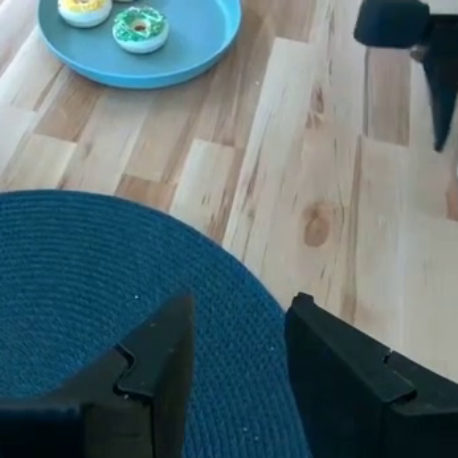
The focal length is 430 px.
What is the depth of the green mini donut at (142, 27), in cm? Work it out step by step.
Real size ≈ 5.0 cm
Edges: (113, 30), (168, 30)
Apparent size = 168 − 113 = 55 px
Depth = focal length × real size / apparent size = 430 × 5.0 / 55 = 39.1 cm
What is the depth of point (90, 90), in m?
0.375
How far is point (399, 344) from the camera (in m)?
0.286
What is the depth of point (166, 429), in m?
0.066
